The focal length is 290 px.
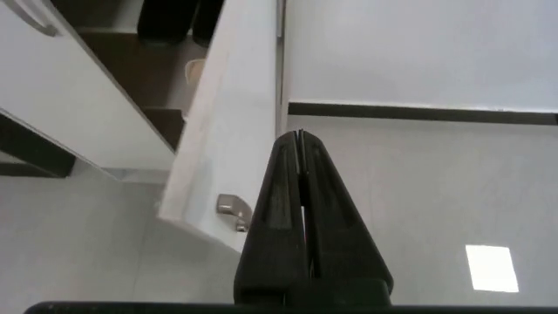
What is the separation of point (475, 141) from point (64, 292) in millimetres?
1621

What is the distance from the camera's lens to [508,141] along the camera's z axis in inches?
43.55

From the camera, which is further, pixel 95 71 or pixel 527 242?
pixel 527 242

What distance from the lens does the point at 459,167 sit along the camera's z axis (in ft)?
3.563

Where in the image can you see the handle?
(231, 208)

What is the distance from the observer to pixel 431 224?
100.7cm

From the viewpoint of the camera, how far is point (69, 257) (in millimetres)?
1023

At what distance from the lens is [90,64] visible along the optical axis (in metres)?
0.448

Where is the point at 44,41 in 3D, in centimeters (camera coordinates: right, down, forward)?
(-32.8, -16.1, 40.2)

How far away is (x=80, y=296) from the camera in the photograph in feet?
3.103

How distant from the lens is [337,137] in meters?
1.151

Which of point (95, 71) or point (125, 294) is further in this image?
point (125, 294)

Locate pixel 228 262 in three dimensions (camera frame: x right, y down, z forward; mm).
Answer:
(-163, 380, 997)

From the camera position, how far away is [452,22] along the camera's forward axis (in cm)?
69.3

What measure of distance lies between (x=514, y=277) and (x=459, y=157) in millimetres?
442

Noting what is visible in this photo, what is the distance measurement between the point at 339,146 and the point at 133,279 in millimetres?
898

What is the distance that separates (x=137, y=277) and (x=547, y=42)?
56.09 inches
